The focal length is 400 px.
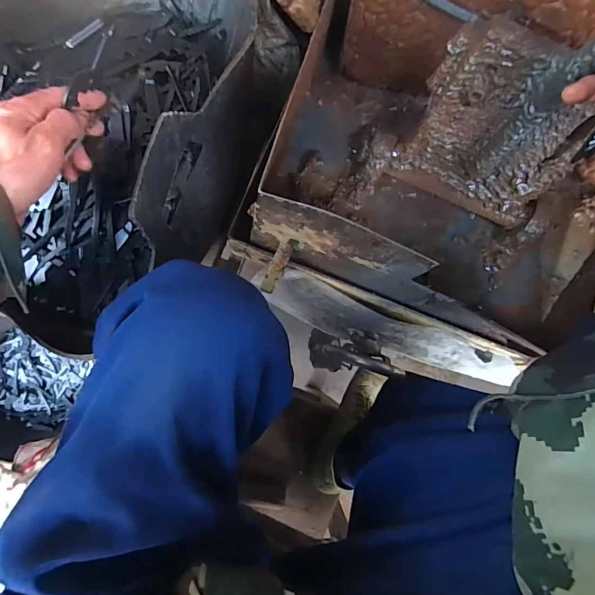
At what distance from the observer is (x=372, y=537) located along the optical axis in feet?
1.099

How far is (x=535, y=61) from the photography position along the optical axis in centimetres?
35.0

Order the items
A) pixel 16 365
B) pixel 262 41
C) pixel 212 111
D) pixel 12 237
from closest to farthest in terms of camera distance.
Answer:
pixel 12 237 < pixel 212 111 < pixel 262 41 < pixel 16 365

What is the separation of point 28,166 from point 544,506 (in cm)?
39.6

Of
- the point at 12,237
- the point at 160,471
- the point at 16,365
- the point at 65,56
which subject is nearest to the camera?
the point at 160,471

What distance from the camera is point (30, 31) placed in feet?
1.422

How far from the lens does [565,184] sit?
0.567 m

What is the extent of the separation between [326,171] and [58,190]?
320 millimetres

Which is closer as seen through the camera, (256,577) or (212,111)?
(256,577)

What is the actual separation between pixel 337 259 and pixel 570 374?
225 millimetres

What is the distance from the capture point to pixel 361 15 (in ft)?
1.384

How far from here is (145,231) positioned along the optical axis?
1.113ft

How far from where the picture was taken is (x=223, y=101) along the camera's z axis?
0.390 m

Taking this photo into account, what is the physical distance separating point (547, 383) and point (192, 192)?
1.064ft

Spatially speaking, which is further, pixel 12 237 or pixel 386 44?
pixel 386 44

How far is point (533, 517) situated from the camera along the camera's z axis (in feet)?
0.730

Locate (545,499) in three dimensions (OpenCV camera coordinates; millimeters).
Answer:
(131, 107, 221)

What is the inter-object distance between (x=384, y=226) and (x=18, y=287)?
1.346ft

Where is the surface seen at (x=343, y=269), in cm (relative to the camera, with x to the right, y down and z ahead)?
(4.8, -3.0, 42.8)

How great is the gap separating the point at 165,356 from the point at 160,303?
3.5 cm

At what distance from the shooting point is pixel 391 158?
1.562 ft

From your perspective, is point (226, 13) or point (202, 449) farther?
point (226, 13)

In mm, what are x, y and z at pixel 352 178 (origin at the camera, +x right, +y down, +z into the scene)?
(69, -152, 513)
